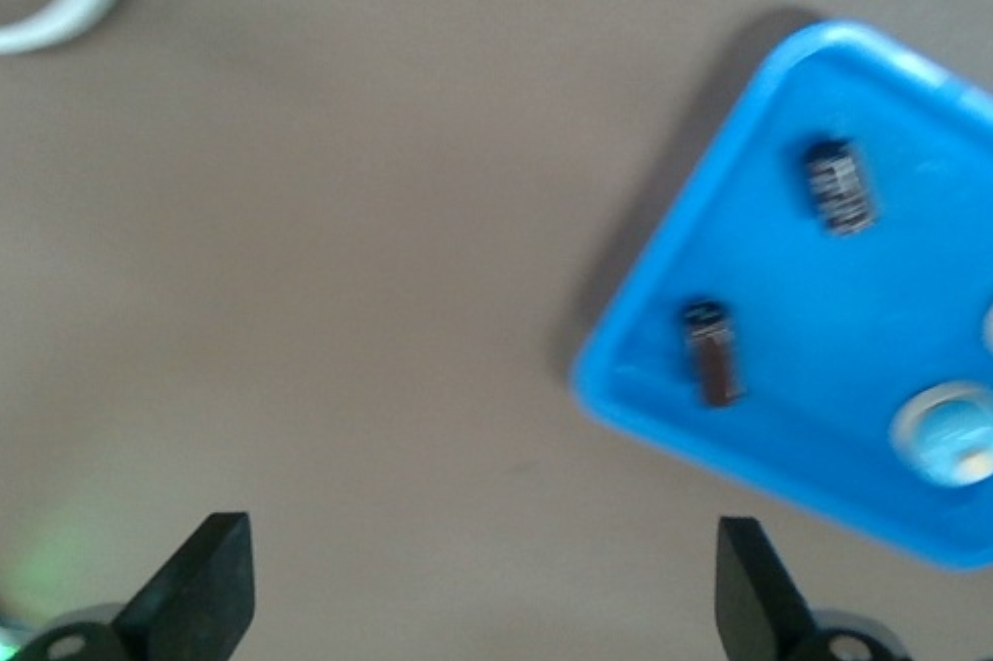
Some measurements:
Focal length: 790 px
What's the camera's distance to the capacitor?
The capacitor sits about 18.2 inches away.
pointing line of jaws within 2 inches of the capacitor
Reply YES or NO.
NO
Which way and how far, horizontally and vertically, to line the fingers up with the tray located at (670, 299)?
Go 3.7 inches to the right and 0.4 inches up.
How far ahead of the fingertips, in the direction they point, is the tray?
12.5 inches along the approach axis.
